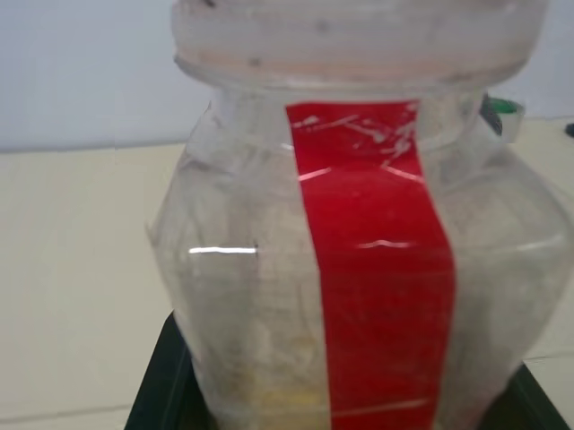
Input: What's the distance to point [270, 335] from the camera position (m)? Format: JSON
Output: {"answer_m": 0.086}
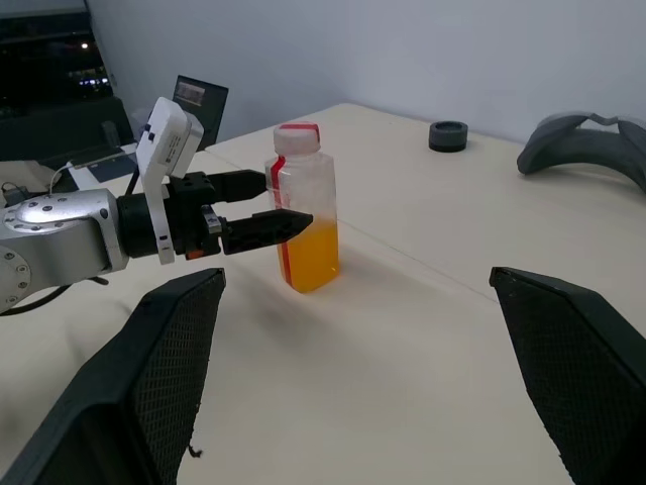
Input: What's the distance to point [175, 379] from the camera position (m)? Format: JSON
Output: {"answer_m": 0.069}
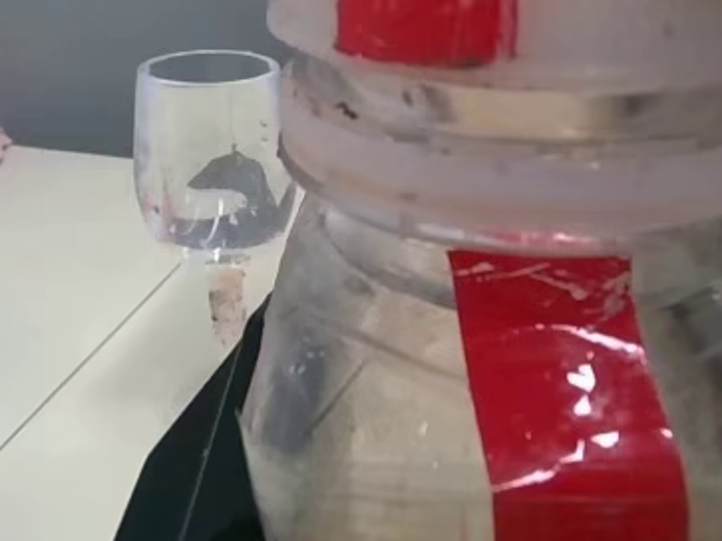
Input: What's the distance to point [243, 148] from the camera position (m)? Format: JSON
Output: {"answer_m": 0.321}
